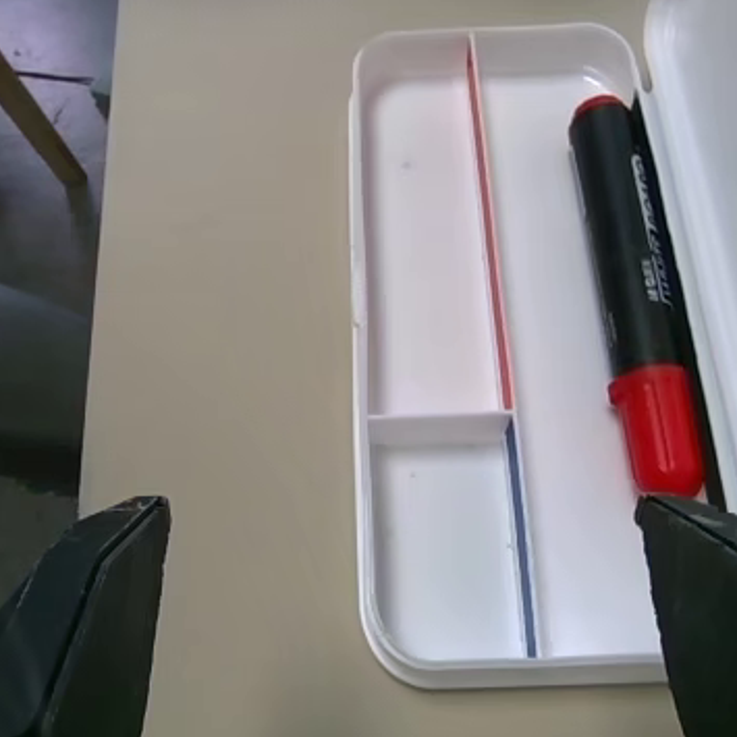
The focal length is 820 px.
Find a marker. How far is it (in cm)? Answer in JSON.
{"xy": [650, 391], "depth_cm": 19.9}
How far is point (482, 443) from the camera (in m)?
0.208
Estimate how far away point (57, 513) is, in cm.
99.8
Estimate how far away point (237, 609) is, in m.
0.197
